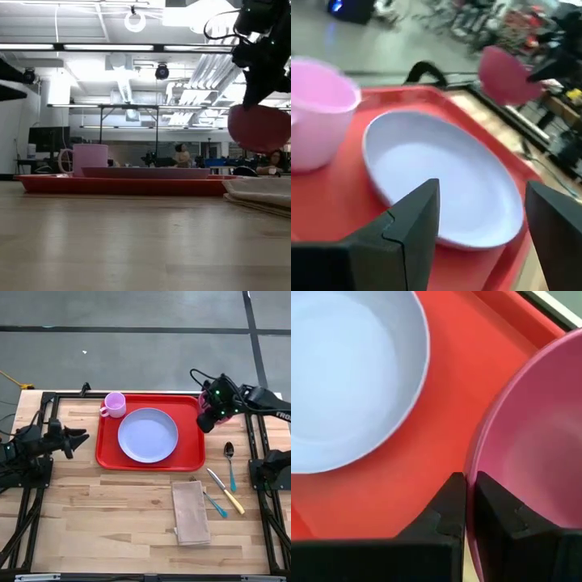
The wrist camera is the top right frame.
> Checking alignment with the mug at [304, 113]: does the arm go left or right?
left
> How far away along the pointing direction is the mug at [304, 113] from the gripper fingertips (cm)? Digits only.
12.8
